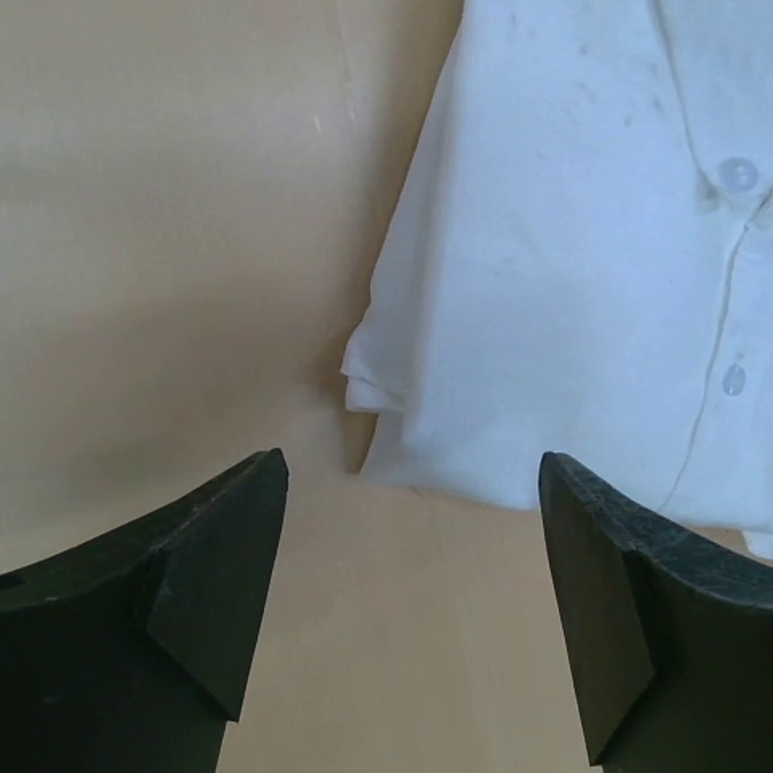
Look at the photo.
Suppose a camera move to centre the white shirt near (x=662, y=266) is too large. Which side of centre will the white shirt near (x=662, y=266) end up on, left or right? left
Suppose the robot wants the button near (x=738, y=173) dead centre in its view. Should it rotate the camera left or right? right
